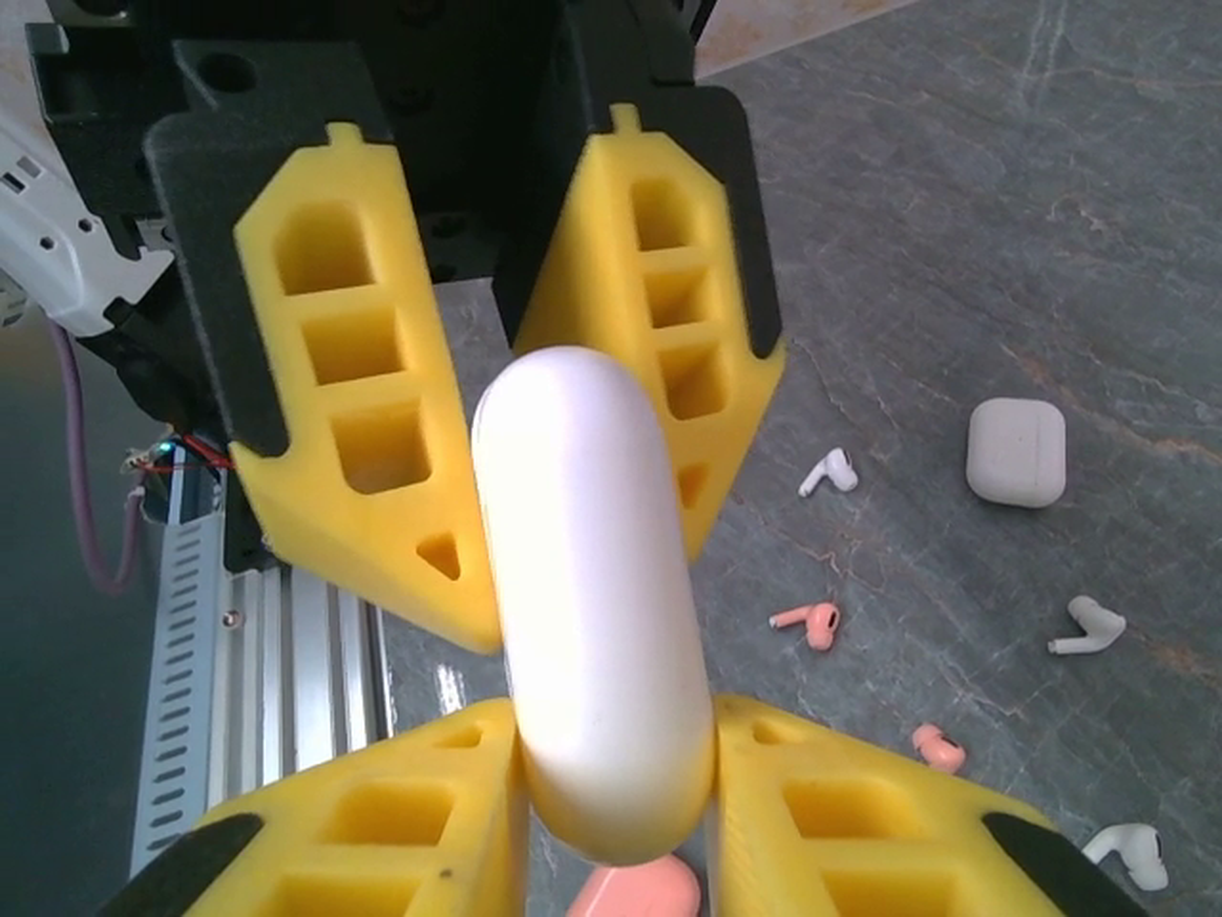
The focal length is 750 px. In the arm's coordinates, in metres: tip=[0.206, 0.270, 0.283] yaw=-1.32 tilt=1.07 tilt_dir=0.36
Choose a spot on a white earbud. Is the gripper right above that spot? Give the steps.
White earbud: pixel (1138, 845)
Where the gripper would land: (621, 733)
Offset right in the picture ≈ 0.149 m
Offset up in the picture ≈ 0.012 m (as if seen from straight overhead; perspective puts the point's pixel below the landing spot)
Picture right, in the arm's axes = (cos(yaw), sin(yaw)) = (cos(-1.32), sin(-1.32)) = (0.248, -0.969)
Picture up, in the arm's axes = (-sin(yaw), cos(yaw)) = (0.969, 0.248)
Move = offset right × picture right + offset up × picture up = 0.149 × (0.248, -0.969) + 0.012 × (0.969, 0.248) = (0.049, -0.141) m
New position = tip + move = (0.206, 0.270) + (0.049, -0.141) = (0.255, 0.129) m
Distance to move = √(0.049² + (-0.141)²) = 0.149 m
Lined up (within 0.02 m)? 0.149 ≥ 0.02, so no
